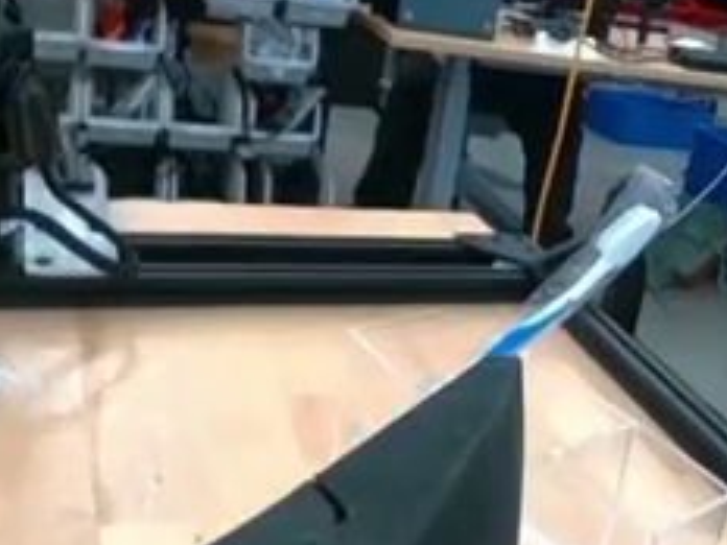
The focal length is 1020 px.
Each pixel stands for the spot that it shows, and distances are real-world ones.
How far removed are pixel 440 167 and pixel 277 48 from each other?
553mm

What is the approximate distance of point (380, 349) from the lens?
24.90 inches

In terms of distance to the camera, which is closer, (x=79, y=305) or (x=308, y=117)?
(x=79, y=305)

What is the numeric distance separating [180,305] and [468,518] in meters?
0.588

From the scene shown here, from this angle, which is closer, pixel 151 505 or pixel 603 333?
pixel 151 505

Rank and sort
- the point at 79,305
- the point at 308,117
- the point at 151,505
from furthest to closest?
the point at 308,117
the point at 79,305
the point at 151,505

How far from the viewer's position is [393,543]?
0.067 metres

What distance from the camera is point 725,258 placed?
3.183 meters

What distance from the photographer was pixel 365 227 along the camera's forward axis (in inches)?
31.67

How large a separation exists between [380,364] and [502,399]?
52.6cm

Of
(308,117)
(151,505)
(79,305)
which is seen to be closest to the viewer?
(151,505)

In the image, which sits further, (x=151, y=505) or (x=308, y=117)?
(x=308, y=117)

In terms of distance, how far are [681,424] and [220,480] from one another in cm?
25.3

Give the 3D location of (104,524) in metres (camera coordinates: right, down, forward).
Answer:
(-0.102, 0.104, 0.460)

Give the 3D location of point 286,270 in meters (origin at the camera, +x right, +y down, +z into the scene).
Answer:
(-0.045, -0.002, 0.683)

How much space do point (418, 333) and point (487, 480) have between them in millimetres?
579

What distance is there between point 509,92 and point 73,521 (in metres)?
2.426

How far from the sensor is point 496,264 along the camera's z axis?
742 mm

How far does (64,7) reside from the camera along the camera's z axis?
212.9 cm

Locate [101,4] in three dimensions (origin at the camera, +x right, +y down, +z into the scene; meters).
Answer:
(-0.507, -0.542, 2.175)

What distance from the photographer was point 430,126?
2.599 metres

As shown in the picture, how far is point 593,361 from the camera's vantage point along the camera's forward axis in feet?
2.137

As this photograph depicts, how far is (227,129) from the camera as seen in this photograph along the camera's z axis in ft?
7.635
